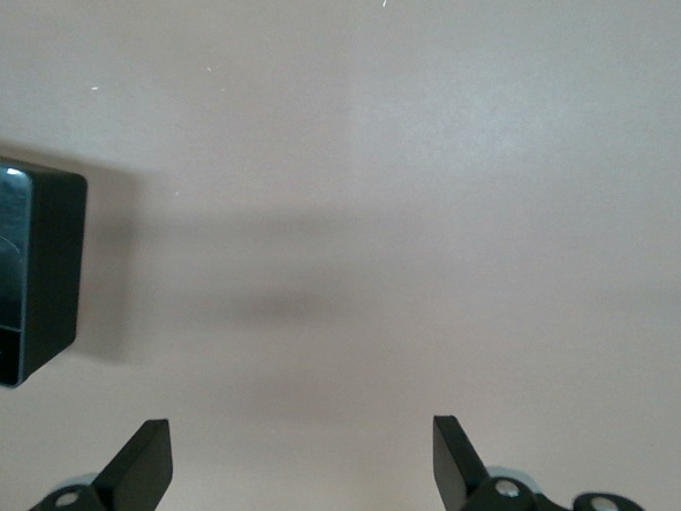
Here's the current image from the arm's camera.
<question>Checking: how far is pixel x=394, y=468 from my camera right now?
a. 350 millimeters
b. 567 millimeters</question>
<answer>b.</answer>
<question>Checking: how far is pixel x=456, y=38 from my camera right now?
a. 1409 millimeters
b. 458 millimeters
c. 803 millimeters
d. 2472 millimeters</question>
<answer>b.</answer>
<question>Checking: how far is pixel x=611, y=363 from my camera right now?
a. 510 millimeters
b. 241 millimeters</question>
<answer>a.</answer>
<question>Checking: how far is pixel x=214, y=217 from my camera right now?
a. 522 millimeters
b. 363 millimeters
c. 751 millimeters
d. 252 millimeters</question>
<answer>a.</answer>
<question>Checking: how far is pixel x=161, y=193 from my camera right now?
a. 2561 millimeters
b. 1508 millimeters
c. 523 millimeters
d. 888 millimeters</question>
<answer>c.</answer>
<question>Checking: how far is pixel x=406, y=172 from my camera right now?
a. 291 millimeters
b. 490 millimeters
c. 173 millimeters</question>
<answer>b.</answer>
